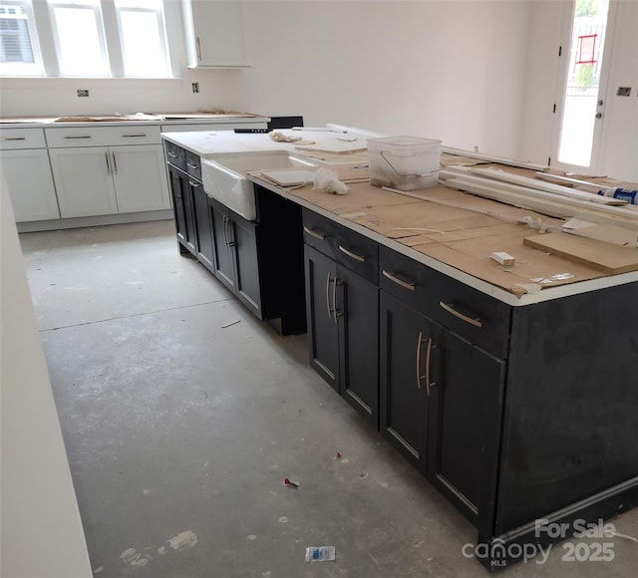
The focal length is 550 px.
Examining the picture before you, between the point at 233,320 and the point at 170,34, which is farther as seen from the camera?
the point at 170,34

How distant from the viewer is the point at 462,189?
231 cm

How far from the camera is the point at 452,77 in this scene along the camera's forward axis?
22.7ft

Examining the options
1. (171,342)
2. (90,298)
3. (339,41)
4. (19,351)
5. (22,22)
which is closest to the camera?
(19,351)

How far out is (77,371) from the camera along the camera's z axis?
271cm

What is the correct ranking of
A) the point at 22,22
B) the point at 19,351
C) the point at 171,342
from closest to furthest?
the point at 19,351 → the point at 171,342 → the point at 22,22

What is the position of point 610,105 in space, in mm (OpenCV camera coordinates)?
(3108, -1960, 5887)

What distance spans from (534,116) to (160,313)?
5877mm

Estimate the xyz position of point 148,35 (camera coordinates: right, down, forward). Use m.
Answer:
(-1.73, -2.57, 5.60)

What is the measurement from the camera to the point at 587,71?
20.3ft

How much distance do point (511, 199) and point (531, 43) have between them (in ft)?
20.1

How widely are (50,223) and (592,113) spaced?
5807 mm

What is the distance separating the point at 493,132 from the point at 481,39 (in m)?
1.16

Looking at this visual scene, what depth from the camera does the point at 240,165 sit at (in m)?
3.19

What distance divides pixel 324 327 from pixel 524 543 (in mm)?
1119

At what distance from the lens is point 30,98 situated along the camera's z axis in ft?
17.2

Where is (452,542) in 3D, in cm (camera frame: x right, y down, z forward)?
(40, 77, 167)

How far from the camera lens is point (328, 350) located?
236cm

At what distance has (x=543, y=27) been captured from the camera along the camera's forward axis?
684cm

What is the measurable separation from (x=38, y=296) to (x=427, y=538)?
302cm

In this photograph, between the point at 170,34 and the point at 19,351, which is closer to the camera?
the point at 19,351

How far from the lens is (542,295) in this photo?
1266 mm

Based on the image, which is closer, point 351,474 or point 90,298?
point 351,474
